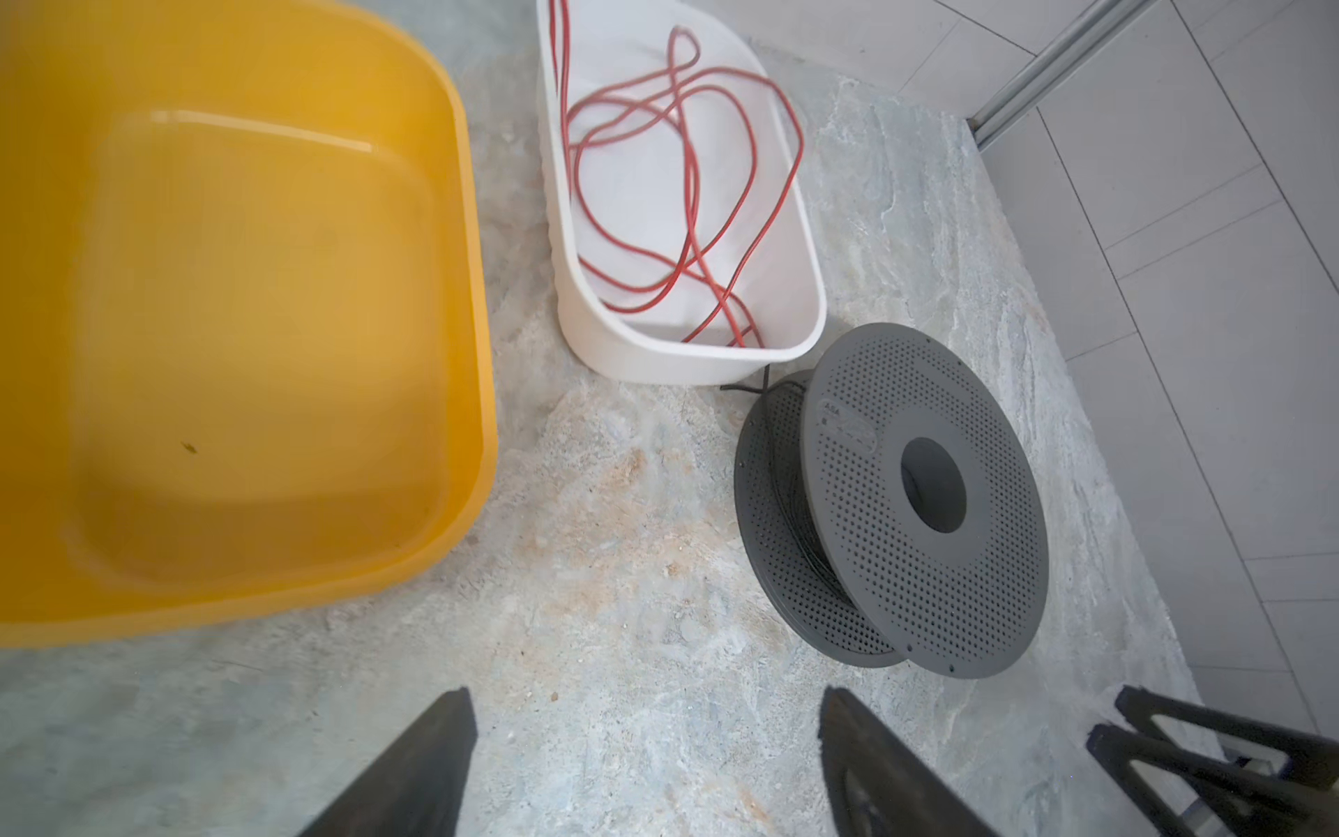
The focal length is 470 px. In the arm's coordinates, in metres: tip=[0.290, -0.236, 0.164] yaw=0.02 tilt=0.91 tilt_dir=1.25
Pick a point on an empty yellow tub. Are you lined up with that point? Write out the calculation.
Empty yellow tub: pixel (471, 290)
Going straight down, the gripper lands at: (518, 676)
Offset right in the picture ≈ -0.044 m
Offset up in the picture ≈ 0.141 m
Picture right, in the arm's axes = (cos(yaw), sin(yaw)) = (cos(0.02), sin(0.02)) = (1.000, 0.020)
Picture up, in the arm's axes = (-sin(yaw), cos(yaw)) = (-0.020, 1.000)
Move = offset right × picture right + offset up × picture up = -0.044 × (1.000, 0.020) + 0.141 × (-0.020, 1.000) = (-0.047, 0.140) m
Target = tip + move = (0.290, -0.236) + (-0.047, 0.140) = (0.243, -0.096) m
Distance to move = √((-0.047)² + 0.140²) = 0.148 m
Lined up (within 0.02 m)? 0.148 ≥ 0.02, so no
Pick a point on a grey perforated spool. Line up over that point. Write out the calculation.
Grey perforated spool: pixel (928, 499)
Going straight down, the gripper lands at: (518, 676)
Offset right in the picture ≈ 0.243 m
Offset up in the picture ≈ 0.091 m
Picture right, in the arm's axes = (cos(yaw), sin(yaw)) = (cos(0.02), sin(0.02)) = (1.000, 0.020)
Picture up, in the arm's axes = (-sin(yaw), cos(yaw)) = (-0.020, 1.000)
Move = offset right × picture right + offset up × picture up = 0.243 × (1.000, 0.020) + 0.091 × (-0.020, 1.000) = (0.241, 0.096) m
Target = tip + move = (0.290, -0.236) + (0.241, 0.096) = (0.531, -0.140) m
Distance to move = √(0.241² + 0.096²) = 0.259 m
Lined up already (within 0.02 m)? 0.259 ≥ 0.02, so no
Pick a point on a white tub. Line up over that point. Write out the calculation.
White tub: pixel (653, 363)
Going straight down, the gripper lands at: (518, 676)
Offset right in the picture ≈ 0.049 m
Offset up in the picture ≈ 0.141 m
Picture right, in the arm's axes = (cos(yaw), sin(yaw)) = (cos(0.02), sin(0.02)) = (1.000, 0.020)
Picture up, in the arm's axes = (-sin(yaw), cos(yaw)) = (-0.020, 1.000)
Move = offset right × picture right + offset up × picture up = 0.049 × (1.000, 0.020) + 0.141 × (-0.020, 1.000) = (0.046, 0.142) m
Target = tip + move = (0.290, -0.236) + (0.046, 0.142) = (0.336, -0.094) m
Distance to move = √(0.046² + 0.142²) = 0.149 m
Lined up already (within 0.02 m)? 0.149 ≥ 0.02, so no
